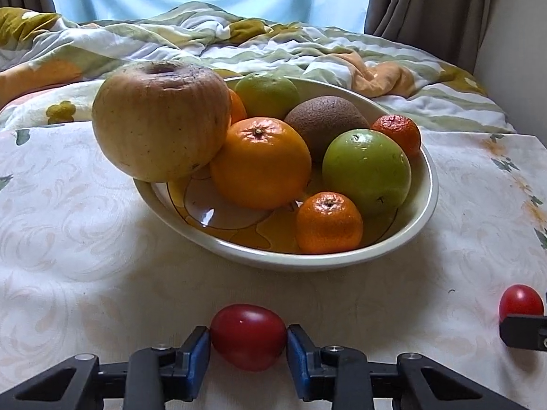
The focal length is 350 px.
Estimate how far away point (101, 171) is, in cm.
24.1
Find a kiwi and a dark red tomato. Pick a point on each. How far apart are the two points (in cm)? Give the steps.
Kiwi: at (327, 116), depth ~ 21.4 cm
Dark red tomato: at (248, 343), depth ~ 13.8 cm
Difference across the image ~ 13.5 cm
Depth difference = 21.4 - 13.8 = 7.6 cm
Distance = sqrt(difference across the image**2 + depth difference**2) = sqrt(13.5**2 + 7.6**2) = 15.5 cm
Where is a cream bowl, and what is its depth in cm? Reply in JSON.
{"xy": [429, 203], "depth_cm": 18.1}
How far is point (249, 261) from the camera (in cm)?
15.7
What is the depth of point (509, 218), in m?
0.23
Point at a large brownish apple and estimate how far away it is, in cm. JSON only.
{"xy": [160, 120], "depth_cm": 14.2}
